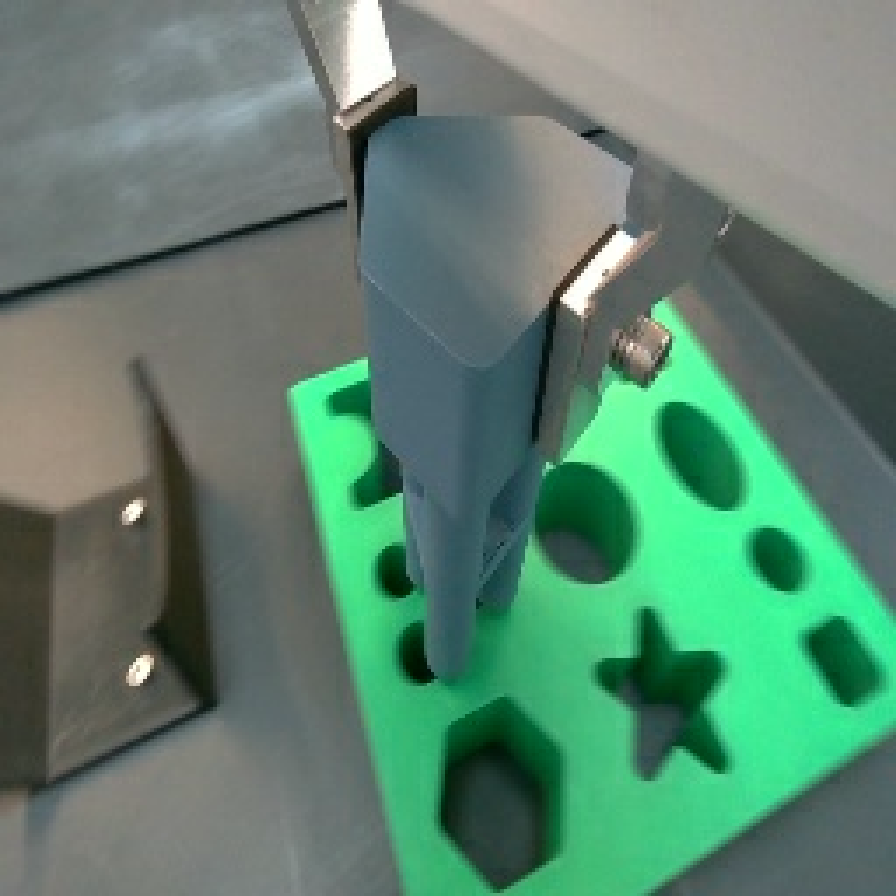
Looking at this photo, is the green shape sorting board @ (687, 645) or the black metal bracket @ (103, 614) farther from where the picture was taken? the black metal bracket
